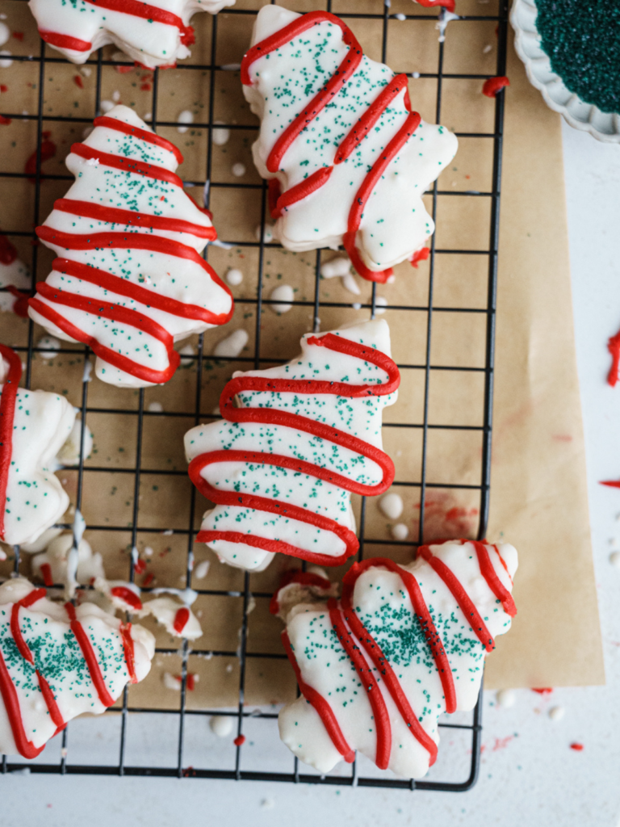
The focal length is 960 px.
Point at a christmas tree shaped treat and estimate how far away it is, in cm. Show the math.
Location: (129, 254)
Edges: (116, 106), (139, 386)
Apparent size = sqrt((139 - 116)^2 + (386 - 106)^2) = 281 px
Physical size ≈ 9.0 cm
Depth = focal length * physical size / apparent size = 960 * 9.0 / 281 = 30.7 cm
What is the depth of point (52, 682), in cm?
30.8
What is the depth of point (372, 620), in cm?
30.7
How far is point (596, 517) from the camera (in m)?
0.343
